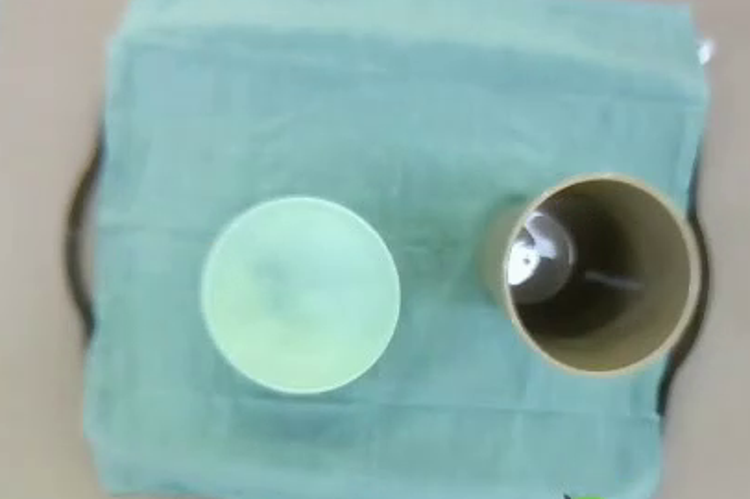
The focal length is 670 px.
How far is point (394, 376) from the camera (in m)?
0.443
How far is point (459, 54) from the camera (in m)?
0.399
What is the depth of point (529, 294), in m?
0.439
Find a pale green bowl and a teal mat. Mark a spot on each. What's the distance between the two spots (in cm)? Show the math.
Pale green bowl: pixel (300, 294), depth ~ 39.7 cm
Teal mat: pixel (401, 80), depth ~ 40.3 cm
Offset in the image plane ~ 14.8 cm
Depth offset = 40.3 - 39.7 = 0.6 cm
Distance = sqrt(offset in the image plane**2 + depth offset**2) = sqrt(14.8**2 + 0.6**2) = 14.8 cm
